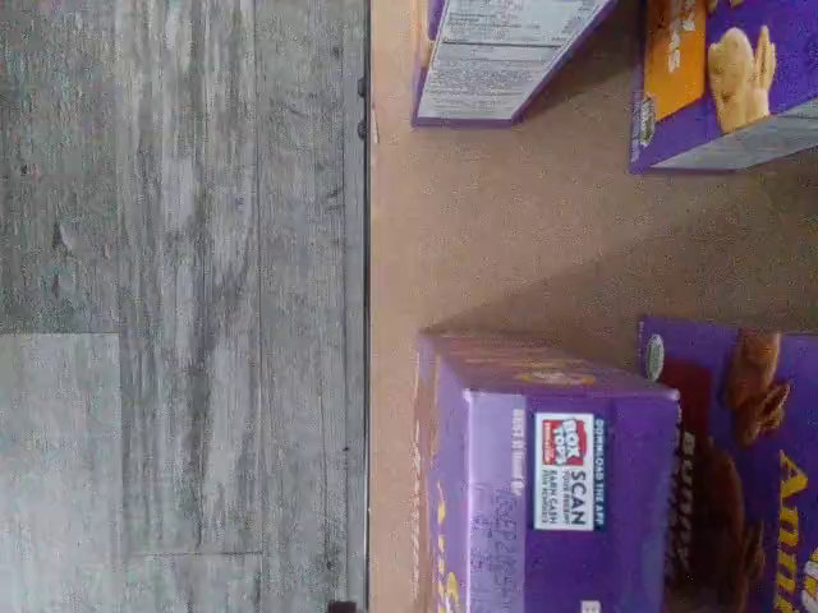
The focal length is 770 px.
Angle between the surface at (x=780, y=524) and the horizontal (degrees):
88
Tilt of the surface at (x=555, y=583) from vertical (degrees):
86
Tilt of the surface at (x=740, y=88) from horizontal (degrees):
89
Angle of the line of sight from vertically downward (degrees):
3
